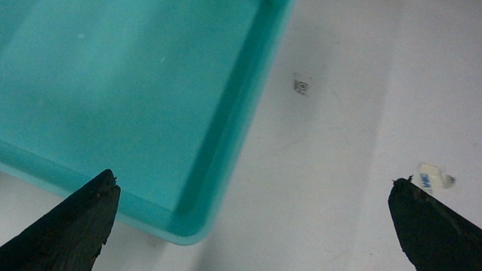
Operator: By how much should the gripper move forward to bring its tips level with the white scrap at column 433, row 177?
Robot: 149 mm
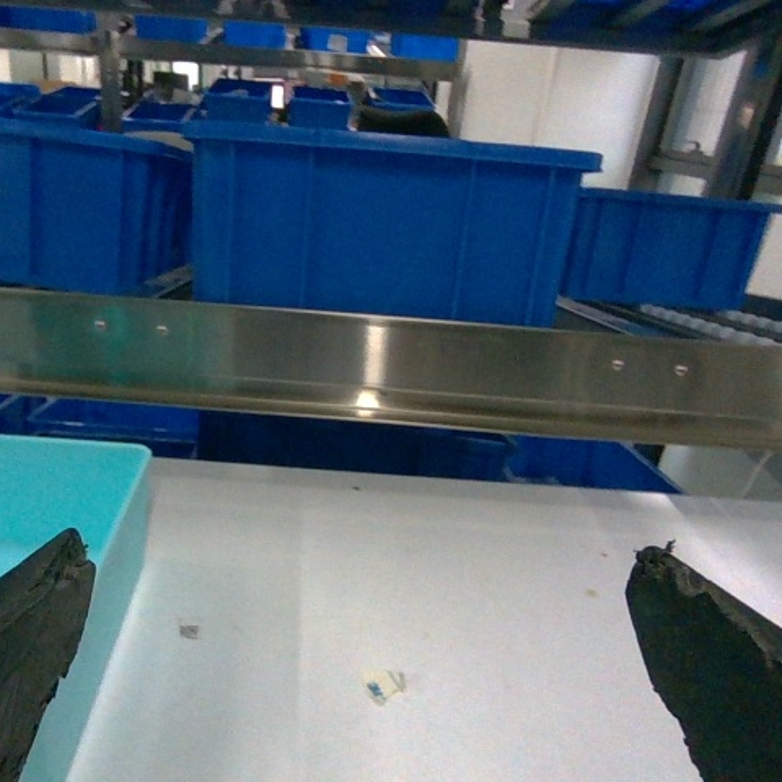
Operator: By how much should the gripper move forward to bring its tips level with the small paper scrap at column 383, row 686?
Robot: 207 mm
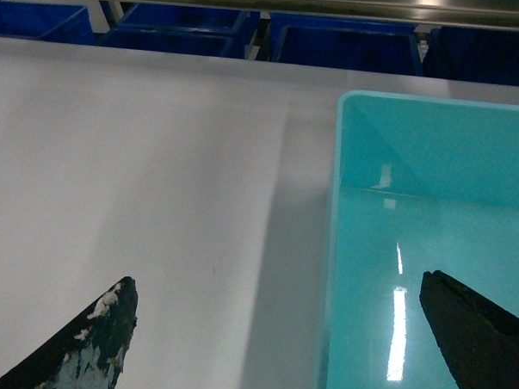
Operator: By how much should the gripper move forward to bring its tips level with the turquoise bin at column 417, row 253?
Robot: 140 mm
